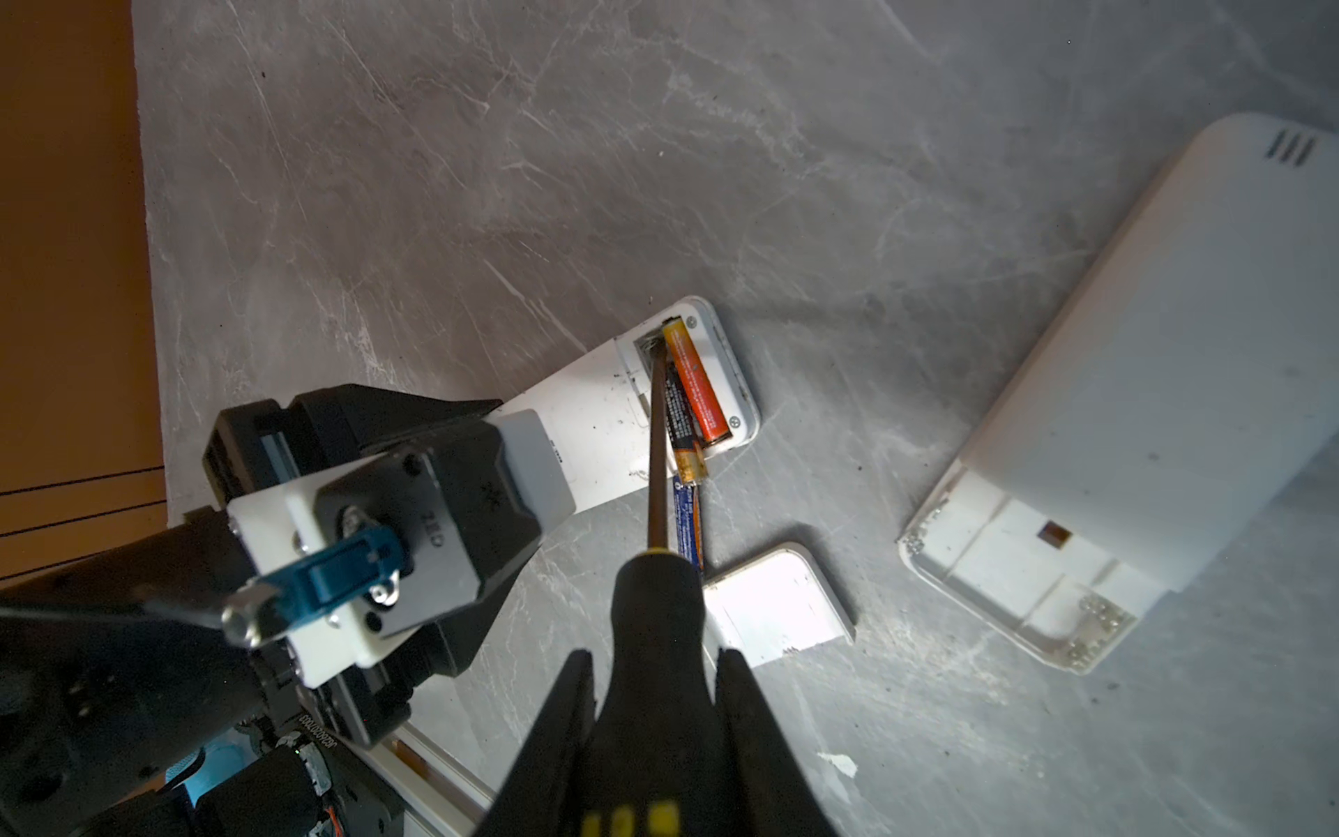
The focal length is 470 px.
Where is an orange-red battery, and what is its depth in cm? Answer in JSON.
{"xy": [699, 390], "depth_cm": 17.0}
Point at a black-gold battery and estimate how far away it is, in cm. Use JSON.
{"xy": [681, 428], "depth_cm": 17.2}
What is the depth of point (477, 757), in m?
0.278
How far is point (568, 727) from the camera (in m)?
0.068
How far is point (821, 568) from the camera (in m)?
0.172
